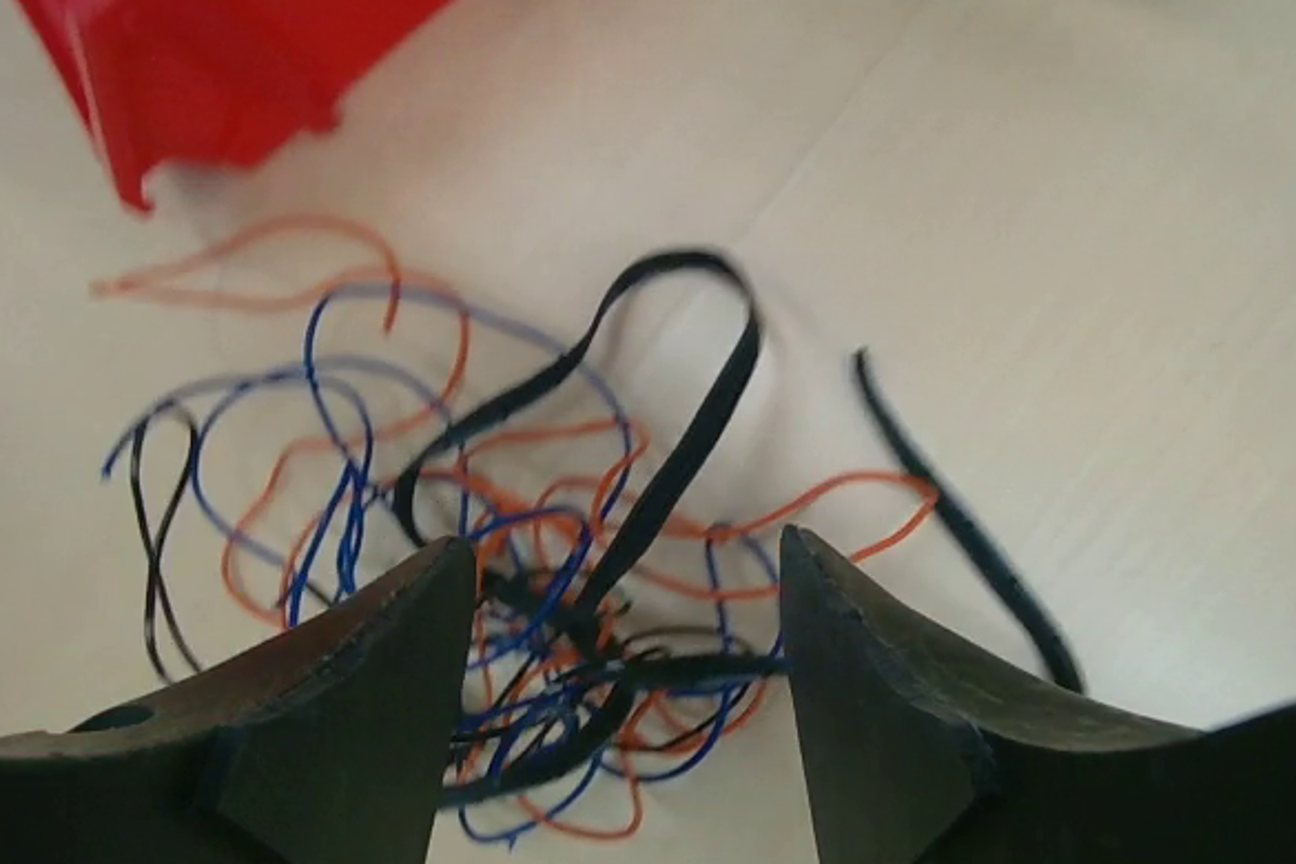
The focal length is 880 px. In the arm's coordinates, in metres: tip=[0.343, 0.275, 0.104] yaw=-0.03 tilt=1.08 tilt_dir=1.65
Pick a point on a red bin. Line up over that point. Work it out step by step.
Red bin: pixel (204, 27)
Going straight down, the gripper lands at: (704, 570)
Error right in the image ≈ -0.110 m
Error up in the image ≈ 0.132 m
Image right, in the arm's axes = (cos(yaw), sin(yaw)) = (cos(-0.03), sin(-0.03)) = (1.000, -0.030)
Image up, in the arm's axes = (-sin(yaw), cos(yaw)) = (0.030, 1.000)
Move = error right × image right + error up × image up = -0.110 × (1.000, -0.030) + 0.132 × (0.030, 1.000) = (-0.106, 0.135) m
New position = tip + move = (0.343, 0.275) + (-0.106, 0.135) = (0.237, 0.410) m
Length of the move = √((-0.106)² + 0.135²) = 0.172 m
Lined up before the move (within 0.02 m)? 0.172 ≥ 0.02, so no
